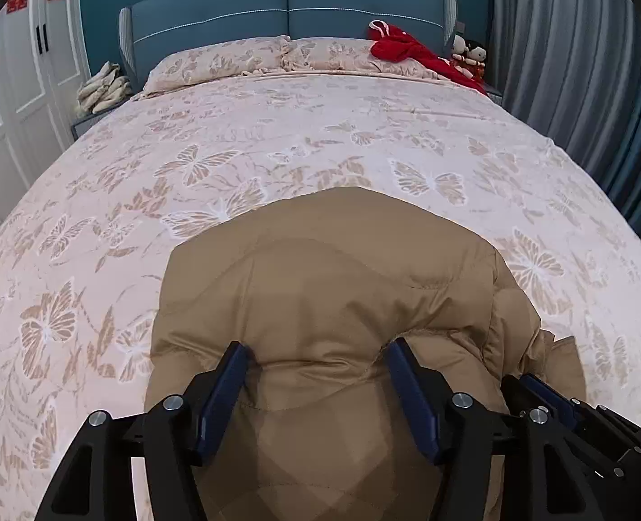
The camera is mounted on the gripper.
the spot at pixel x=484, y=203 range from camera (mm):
364
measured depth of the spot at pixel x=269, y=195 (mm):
355
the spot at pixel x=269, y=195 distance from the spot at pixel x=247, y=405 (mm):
292
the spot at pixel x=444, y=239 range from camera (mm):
136
